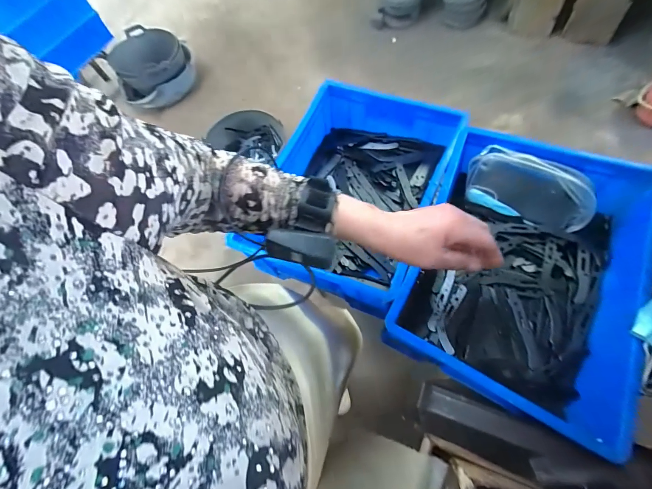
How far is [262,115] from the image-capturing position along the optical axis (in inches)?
55.00

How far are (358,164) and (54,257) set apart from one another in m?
0.63

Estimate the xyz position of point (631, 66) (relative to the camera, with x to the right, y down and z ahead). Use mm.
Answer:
(1413, -823, 1433)

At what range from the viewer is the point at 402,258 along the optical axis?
324mm

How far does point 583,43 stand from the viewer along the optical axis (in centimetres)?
154.4

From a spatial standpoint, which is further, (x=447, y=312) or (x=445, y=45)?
(x=445, y=45)

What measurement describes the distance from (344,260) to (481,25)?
1.90m

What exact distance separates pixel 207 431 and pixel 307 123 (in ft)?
1.99

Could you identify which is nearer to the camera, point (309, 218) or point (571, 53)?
point (309, 218)

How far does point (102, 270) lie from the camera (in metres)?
0.13

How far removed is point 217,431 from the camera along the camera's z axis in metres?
0.14

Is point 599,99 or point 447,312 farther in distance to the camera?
point 599,99

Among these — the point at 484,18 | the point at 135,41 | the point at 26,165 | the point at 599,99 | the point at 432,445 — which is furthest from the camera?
the point at 135,41

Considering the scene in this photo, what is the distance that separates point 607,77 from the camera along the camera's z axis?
4.883ft

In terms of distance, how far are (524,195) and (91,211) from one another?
65.2 centimetres

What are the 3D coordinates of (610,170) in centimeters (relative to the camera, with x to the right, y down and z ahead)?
(44.5, -11.5, 48.6)

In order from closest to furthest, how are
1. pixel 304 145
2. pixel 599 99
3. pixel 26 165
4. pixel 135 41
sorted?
pixel 26 165 → pixel 304 145 → pixel 599 99 → pixel 135 41

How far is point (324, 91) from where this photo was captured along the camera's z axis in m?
0.64

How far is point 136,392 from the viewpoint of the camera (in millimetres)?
127

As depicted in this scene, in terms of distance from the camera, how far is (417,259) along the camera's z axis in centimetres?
32.0

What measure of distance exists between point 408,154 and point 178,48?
1831mm

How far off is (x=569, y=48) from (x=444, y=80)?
0.61 m

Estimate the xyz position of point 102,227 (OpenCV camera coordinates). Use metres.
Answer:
(-0.101, -0.008, 0.139)
